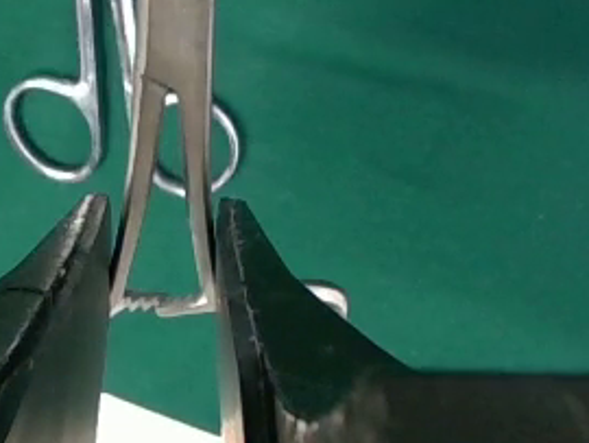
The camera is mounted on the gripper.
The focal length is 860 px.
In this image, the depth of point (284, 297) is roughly 9.9 centimetres.
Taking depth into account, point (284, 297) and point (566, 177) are 12.3 centimetres apart.
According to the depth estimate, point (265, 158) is 21.4 centimetres from the camera.
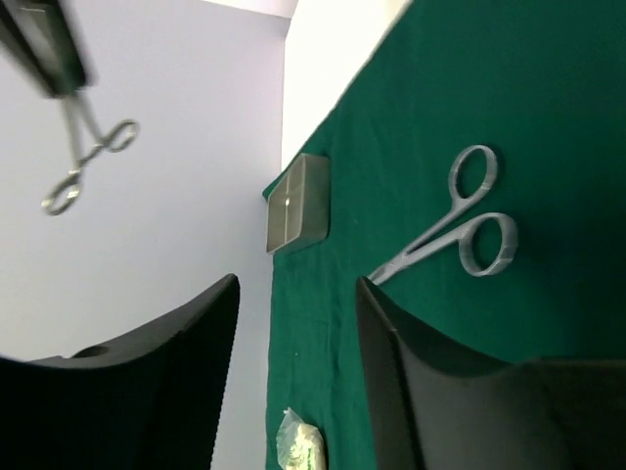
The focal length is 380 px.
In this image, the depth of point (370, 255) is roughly 28.6 centimetres.
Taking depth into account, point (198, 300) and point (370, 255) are 19.1 centimetres apart.
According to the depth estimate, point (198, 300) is 11.2 centimetres from the camera.
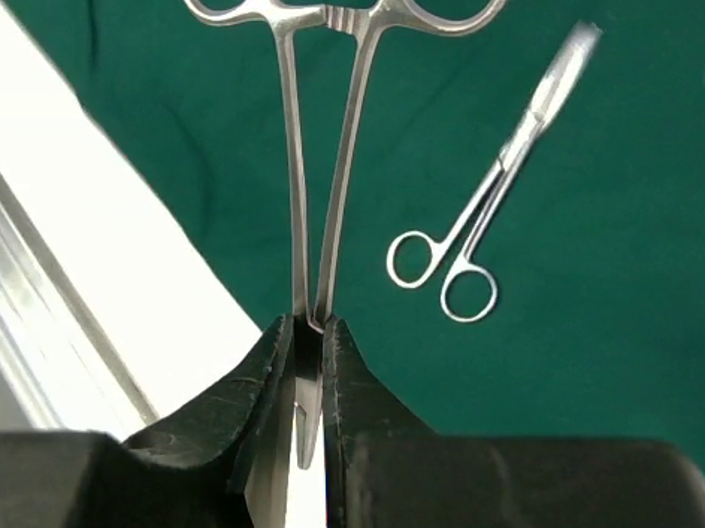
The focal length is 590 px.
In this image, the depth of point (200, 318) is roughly 38.6 centimetres.
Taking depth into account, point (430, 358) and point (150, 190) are 22.6 centimetres apart.
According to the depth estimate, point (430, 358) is 32.1 centimetres from the camera.
